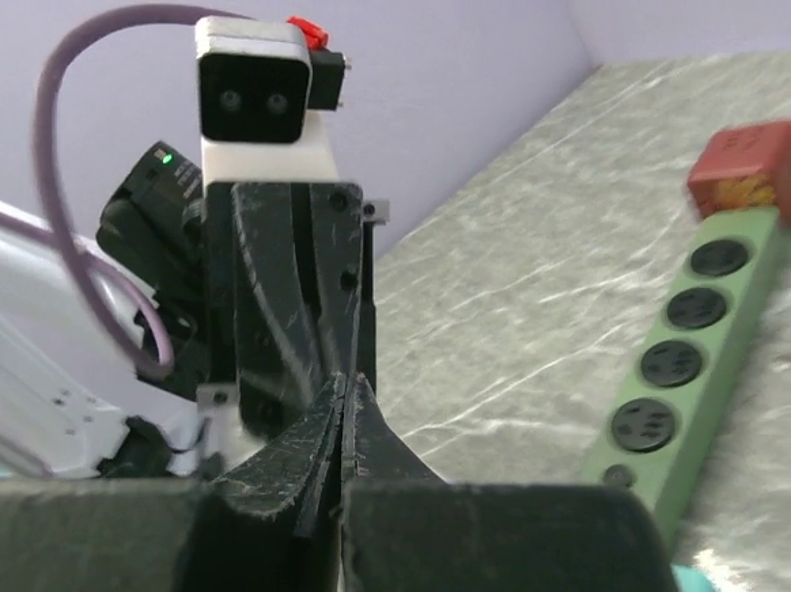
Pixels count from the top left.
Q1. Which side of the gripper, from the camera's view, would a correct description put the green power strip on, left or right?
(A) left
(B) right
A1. B

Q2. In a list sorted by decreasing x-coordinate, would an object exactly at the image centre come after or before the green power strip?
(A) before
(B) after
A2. B

